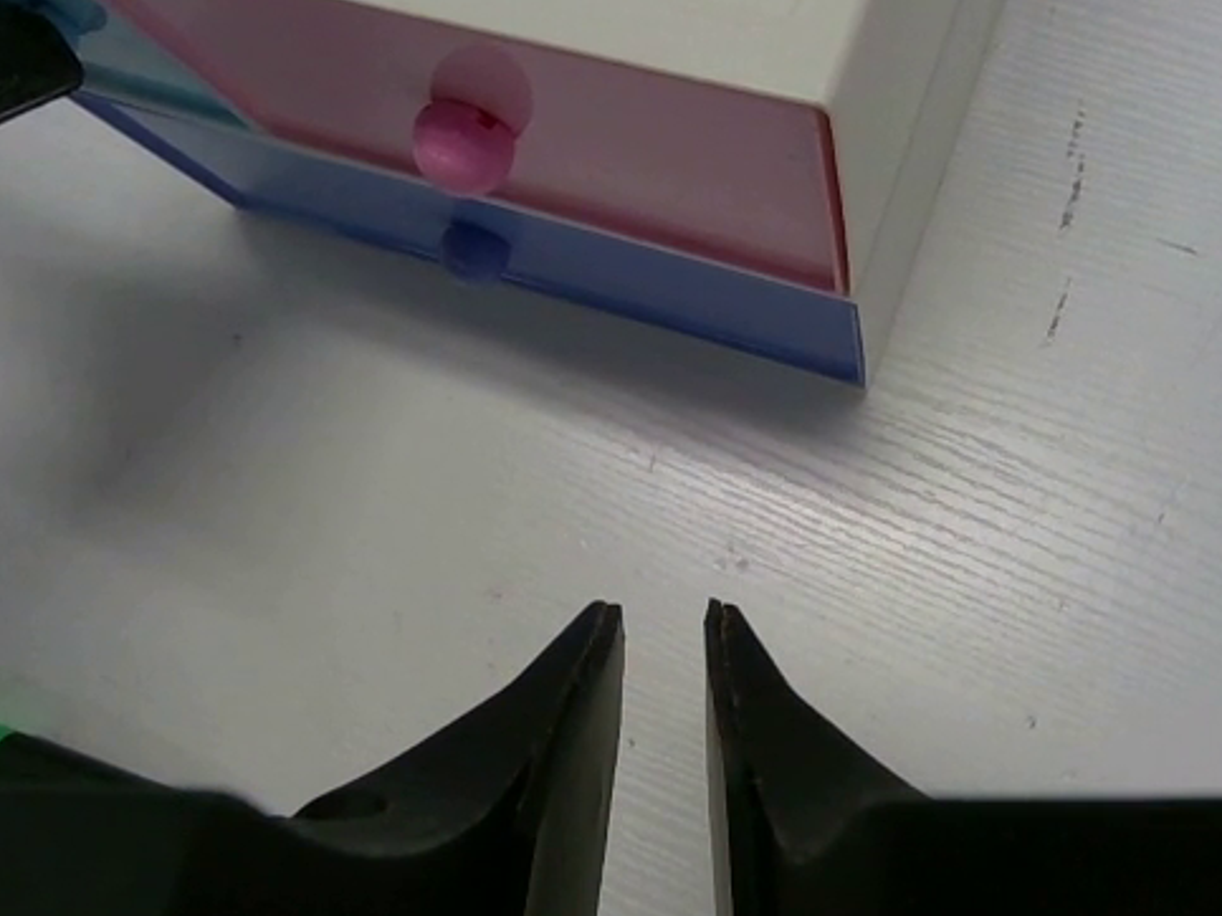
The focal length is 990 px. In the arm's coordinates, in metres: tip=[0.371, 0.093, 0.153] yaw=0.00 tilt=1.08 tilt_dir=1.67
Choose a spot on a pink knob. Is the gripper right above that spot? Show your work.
Pink knob: pixel (464, 148)
Spot straight below the gripper: (774, 663)
Offset right in the picture ≈ -0.040 m
Offset up in the picture ≈ 0.089 m
Picture right, in the arm's axes = (cos(yaw), sin(yaw)) = (cos(0.00), sin(0.00)) = (1.000, 0.000)
Picture up, in the arm's axes = (-sin(yaw), cos(yaw)) = (0.000, 1.000)
Move = offset right × picture right + offset up × picture up = -0.040 × (1.000, 0.000) + 0.089 × (0.000, 1.000) = (-0.040, 0.089) m
Target = tip + move = (0.371, 0.093) + (-0.040, 0.089) = (0.331, 0.182) m
Length of the move = √((-0.040)² + 0.089²) = 0.098 m
Lined up (within 0.02 m)? 0.098 ≥ 0.02, so no
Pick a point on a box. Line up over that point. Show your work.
Box: pixel (679, 112)
Spot straight below the gripper: (774, 663)
Offset right in the picture ≈ 0.005 m (measured in the arm's xy plane; from this camera angle, the point appears left of the landing spot)
Offset up in the picture ≈ 0.077 m
Picture right, in the arm's axes = (cos(yaw), sin(yaw)) = (cos(0.00), sin(0.00)) = (1.000, 0.000)
Picture up, in the arm's axes = (-sin(yaw), cos(yaw)) = (0.000, 1.000)
Move = offset right × picture right + offset up × picture up = 0.005 × (1.000, 0.000) + 0.077 × (0.000, 1.000) = (0.005, 0.077) m
Target = tip + move = (0.371, 0.093) + (0.005, 0.077) = (0.376, 0.170) m
Length of the move = √(0.005² + 0.077²) = 0.077 m
Lined up to begin with (within 0.02 m)? 0.077 ≥ 0.02, so no
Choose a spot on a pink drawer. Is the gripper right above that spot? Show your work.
Pink drawer: pixel (694, 168)
Spot straight below the gripper: (774, 663)
Offset right in the picture ≈ 0.003 m
Offset up in the picture ≈ 0.078 m
Picture right, in the arm's axes = (cos(yaw), sin(yaw)) = (cos(0.00), sin(0.00)) = (1.000, 0.000)
Picture up, in the arm's axes = (-sin(yaw), cos(yaw)) = (0.000, 1.000)
Move = offset right × picture right + offset up × picture up = 0.003 × (1.000, 0.000) + 0.078 × (0.000, 1.000) = (0.003, 0.078) m
Target = tip + move = (0.371, 0.093) + (0.003, 0.078) = (0.374, 0.171) m
Length of the move = √(0.003² + 0.078²) = 0.078 m
Lined up (within 0.02 m)? 0.078 ≥ 0.02, so no
